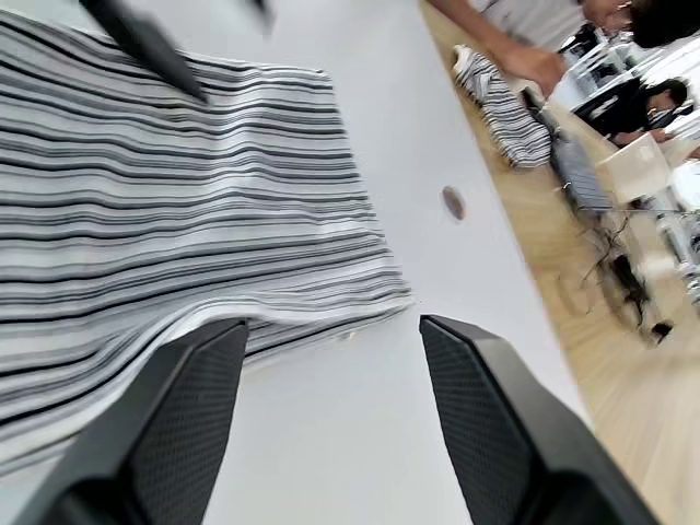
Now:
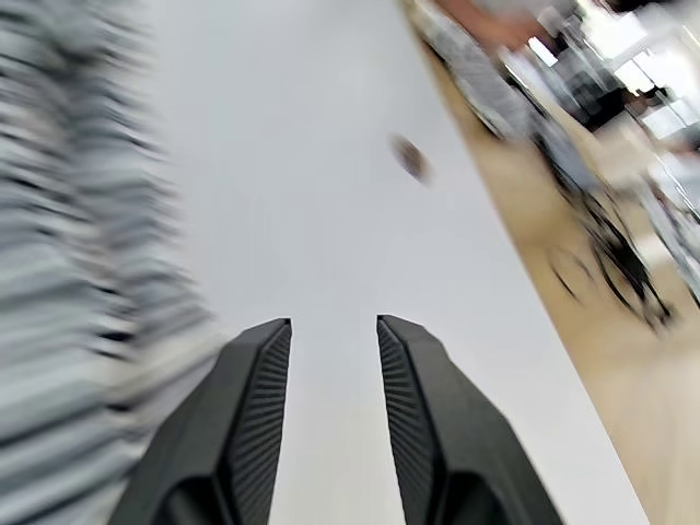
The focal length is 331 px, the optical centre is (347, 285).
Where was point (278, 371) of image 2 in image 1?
on the gripper
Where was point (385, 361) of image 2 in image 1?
on the gripper
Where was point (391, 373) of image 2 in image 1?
on the gripper
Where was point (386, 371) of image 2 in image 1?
on the gripper
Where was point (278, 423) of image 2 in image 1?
on the gripper
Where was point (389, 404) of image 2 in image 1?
on the gripper
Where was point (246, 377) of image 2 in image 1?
on the gripper
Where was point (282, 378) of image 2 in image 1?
on the gripper
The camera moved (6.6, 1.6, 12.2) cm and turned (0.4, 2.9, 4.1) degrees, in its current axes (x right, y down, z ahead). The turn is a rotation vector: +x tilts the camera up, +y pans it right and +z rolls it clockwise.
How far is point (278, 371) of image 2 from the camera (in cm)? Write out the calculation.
Match in image 1: it moves with the camera, so can't triangulate
Depth by eye: about 8.3 cm
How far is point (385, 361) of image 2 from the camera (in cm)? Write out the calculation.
Match in image 1: it moves with the camera, so can't triangulate
Depth by eye: about 8.8 cm
